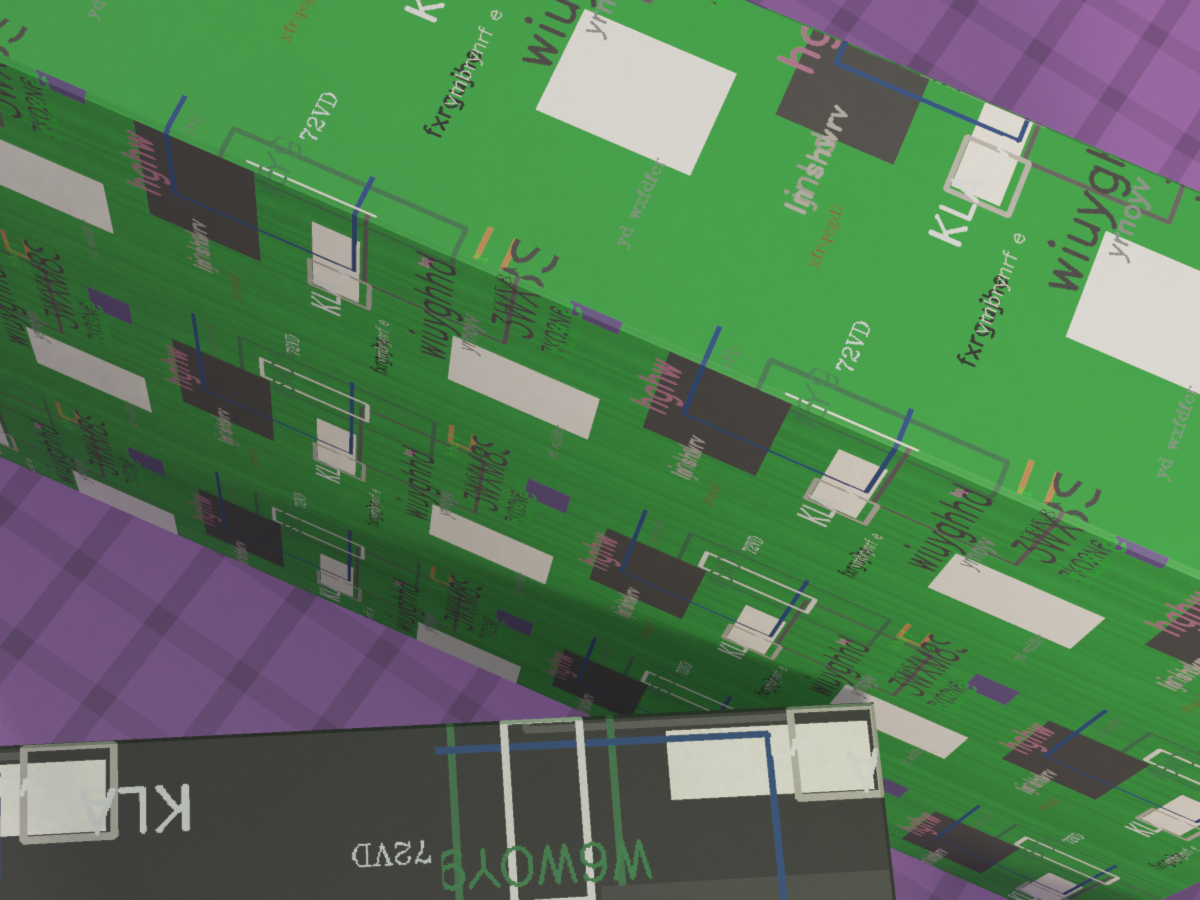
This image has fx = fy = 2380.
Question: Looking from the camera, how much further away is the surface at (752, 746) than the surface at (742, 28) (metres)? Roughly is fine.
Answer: Roughly 0.07 metres

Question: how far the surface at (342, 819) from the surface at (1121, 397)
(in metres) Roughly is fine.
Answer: Roughly 0.15 metres

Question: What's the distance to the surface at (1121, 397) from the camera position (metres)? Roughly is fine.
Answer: Roughly 0.31 metres

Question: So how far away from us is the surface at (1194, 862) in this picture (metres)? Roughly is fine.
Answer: Roughly 0.42 metres

